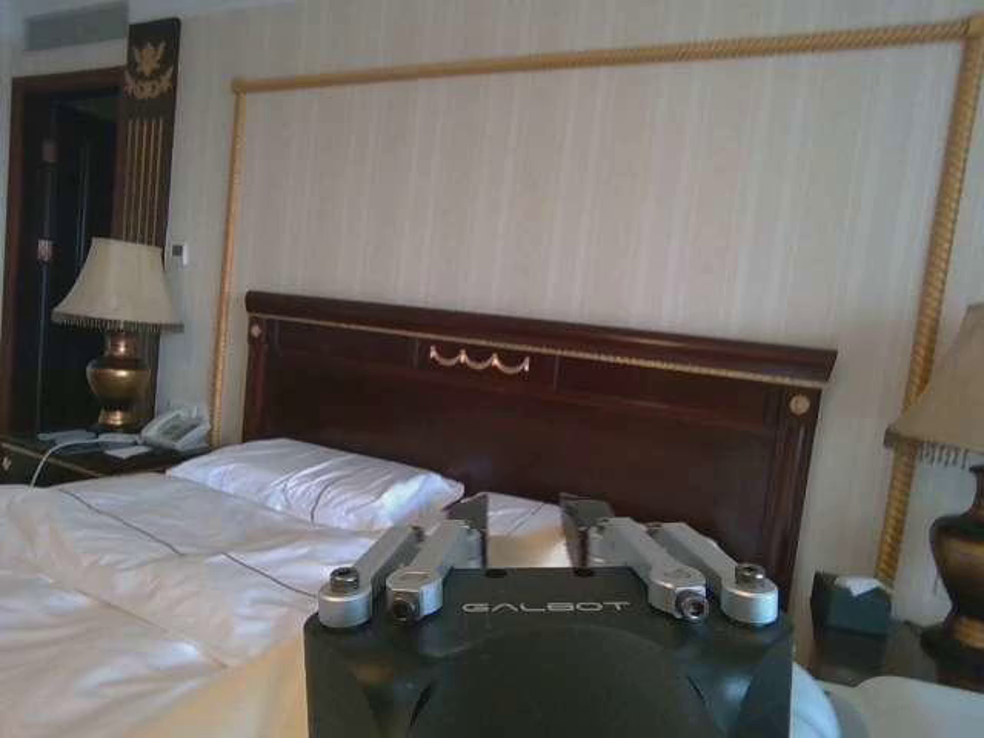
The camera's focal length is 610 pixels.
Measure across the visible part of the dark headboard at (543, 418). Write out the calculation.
Physical size ≈ 187.0 cm
Edge pixels: (249, 360), (806, 470)
Size in the image = √((806 − 249)² + (470 − 360)²) = 568 px
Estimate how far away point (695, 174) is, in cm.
166.4
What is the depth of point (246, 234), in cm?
233.5
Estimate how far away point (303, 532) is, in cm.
130.9
